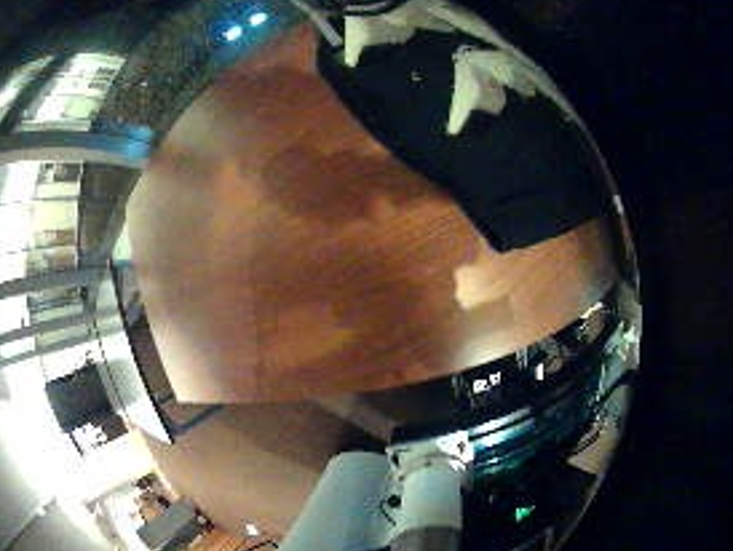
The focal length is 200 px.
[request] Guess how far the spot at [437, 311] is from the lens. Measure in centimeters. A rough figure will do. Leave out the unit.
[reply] 21
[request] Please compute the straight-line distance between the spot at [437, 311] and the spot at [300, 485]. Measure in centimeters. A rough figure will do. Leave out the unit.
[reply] 191
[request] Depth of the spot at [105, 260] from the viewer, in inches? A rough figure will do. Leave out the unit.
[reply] 28
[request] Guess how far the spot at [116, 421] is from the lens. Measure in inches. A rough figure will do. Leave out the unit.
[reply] 54
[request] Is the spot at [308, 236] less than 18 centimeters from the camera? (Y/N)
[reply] N
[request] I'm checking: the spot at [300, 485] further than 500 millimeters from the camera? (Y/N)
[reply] Y
